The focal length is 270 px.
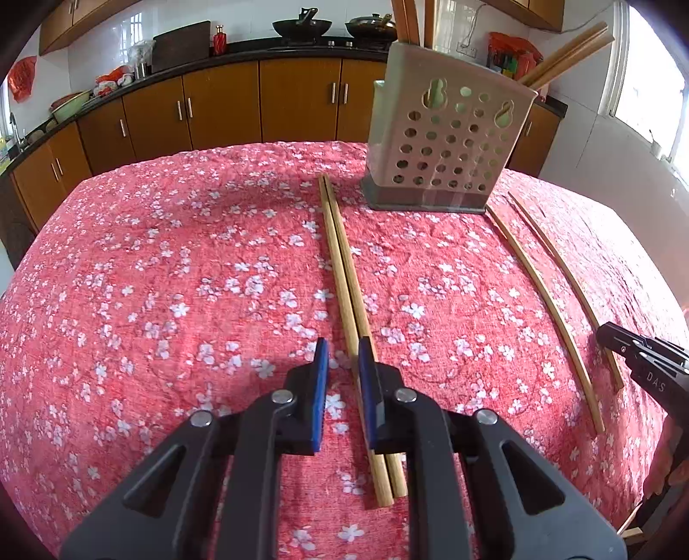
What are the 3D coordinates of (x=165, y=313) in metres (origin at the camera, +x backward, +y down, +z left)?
(-0.140, 0.020, 0.113)

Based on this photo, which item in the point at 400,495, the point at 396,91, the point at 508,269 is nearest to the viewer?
the point at 400,495

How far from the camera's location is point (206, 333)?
0.136 meters

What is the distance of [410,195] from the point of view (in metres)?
0.220

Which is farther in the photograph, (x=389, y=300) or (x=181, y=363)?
(x=389, y=300)

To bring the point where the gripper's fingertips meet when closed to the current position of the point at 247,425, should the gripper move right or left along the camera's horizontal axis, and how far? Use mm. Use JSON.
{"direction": "left", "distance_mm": 26}

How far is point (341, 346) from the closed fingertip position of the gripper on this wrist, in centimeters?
1.0

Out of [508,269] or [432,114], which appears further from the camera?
[508,269]

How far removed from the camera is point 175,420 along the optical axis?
3.97 inches

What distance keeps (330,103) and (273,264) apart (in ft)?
4.053

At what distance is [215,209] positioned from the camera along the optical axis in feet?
0.692

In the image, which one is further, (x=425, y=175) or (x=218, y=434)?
(x=425, y=175)

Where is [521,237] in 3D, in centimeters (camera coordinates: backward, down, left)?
(-22.8, -4.5, -18.5)

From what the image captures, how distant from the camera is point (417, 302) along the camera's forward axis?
0.534ft

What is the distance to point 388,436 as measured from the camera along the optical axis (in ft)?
0.215

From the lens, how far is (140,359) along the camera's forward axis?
11.8cm

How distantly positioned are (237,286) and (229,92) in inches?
49.51

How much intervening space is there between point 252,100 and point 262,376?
4.277 ft

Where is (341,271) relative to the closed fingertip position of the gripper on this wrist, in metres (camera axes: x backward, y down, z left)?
(-0.039, -0.041, 0.001)

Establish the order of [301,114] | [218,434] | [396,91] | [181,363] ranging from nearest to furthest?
[218,434]
[181,363]
[396,91]
[301,114]

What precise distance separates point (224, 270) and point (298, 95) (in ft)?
4.003

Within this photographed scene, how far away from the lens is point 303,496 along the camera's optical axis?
0.088 metres

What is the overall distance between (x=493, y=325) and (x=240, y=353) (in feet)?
0.517

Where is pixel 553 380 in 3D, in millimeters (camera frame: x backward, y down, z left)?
(-129, 68, -143)

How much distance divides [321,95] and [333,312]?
1.260 metres

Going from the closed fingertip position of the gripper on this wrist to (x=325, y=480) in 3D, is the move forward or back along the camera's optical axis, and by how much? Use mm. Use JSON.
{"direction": "back", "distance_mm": 37}

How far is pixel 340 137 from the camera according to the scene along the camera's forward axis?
1228mm
